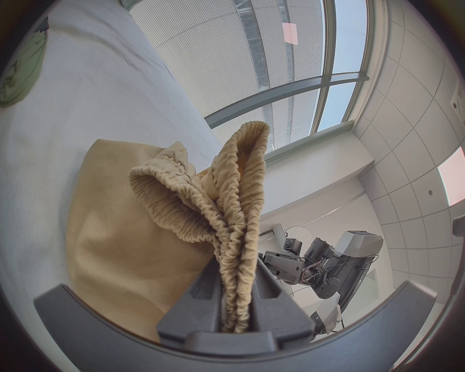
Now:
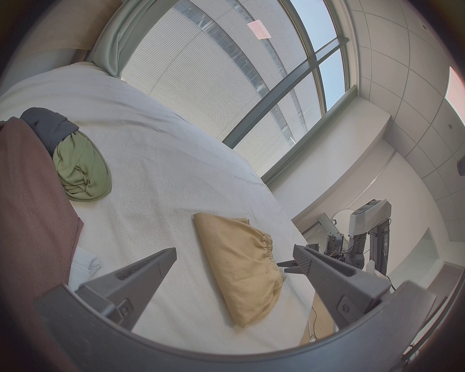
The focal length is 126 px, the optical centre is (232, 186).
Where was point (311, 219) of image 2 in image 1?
[266, 225]
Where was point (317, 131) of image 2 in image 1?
[299, 146]
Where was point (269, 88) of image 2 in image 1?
[271, 87]
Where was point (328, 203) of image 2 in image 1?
[285, 216]
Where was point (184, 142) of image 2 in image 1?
[155, 89]
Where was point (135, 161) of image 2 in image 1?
[73, 75]
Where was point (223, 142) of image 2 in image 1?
[205, 118]
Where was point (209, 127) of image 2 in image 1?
[195, 98]
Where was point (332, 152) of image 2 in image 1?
[306, 170]
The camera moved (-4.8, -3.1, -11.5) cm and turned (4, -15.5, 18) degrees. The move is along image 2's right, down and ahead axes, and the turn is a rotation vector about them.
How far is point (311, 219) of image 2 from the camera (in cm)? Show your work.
In image 1: (266, 225)
Lens distortion: too large to triangulate
Estimated depth ≈ 212.3 cm
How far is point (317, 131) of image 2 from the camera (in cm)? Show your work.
In image 1: (299, 146)
Lens distortion: too large to triangulate
Estimated depth ≈ 169.8 cm
